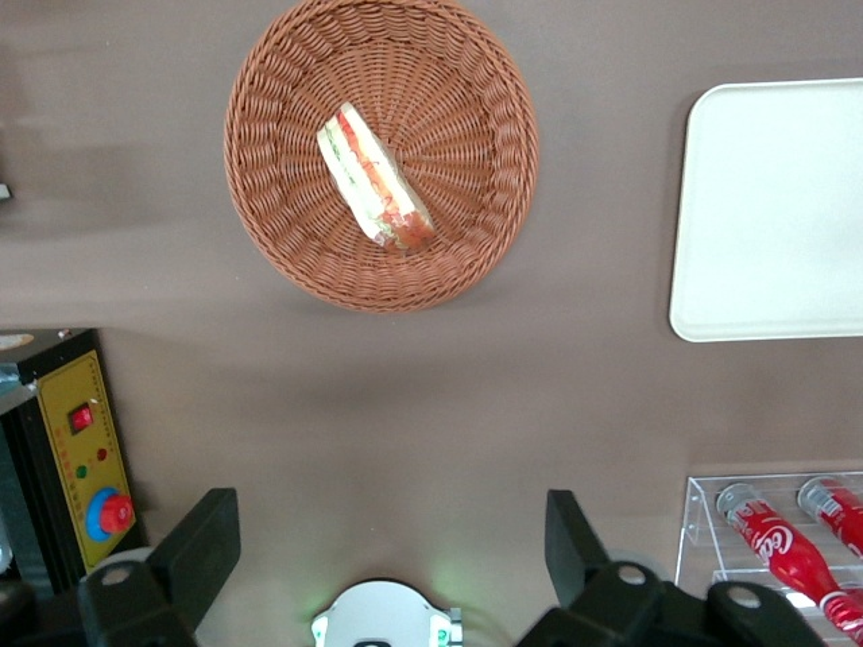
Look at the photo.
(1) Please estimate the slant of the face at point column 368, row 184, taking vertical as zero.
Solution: 45 degrees
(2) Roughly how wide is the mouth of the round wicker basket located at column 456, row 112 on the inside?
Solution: 27 cm
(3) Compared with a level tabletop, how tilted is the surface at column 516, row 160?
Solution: 61 degrees
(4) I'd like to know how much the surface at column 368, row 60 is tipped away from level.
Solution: 7 degrees
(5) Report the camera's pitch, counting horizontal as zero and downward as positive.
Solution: 73 degrees
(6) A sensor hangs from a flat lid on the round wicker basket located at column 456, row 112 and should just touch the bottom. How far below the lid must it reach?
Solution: 4 cm
